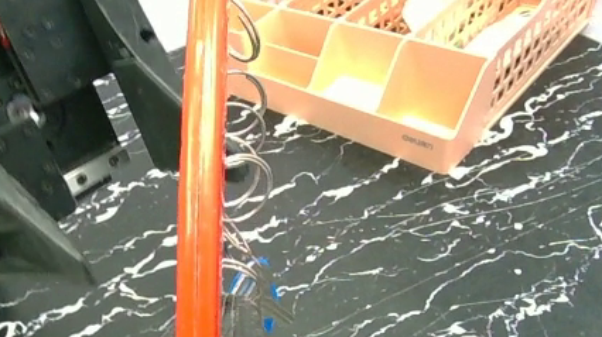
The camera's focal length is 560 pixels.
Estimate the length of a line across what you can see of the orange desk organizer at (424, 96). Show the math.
Real span ~ 35.1 cm
Edge pixels: (260, 35), (575, 35)
Span in the image = 575 - 260 = 315 px
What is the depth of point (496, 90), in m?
0.52
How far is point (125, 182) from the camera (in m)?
0.59
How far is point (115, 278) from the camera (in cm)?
50.1
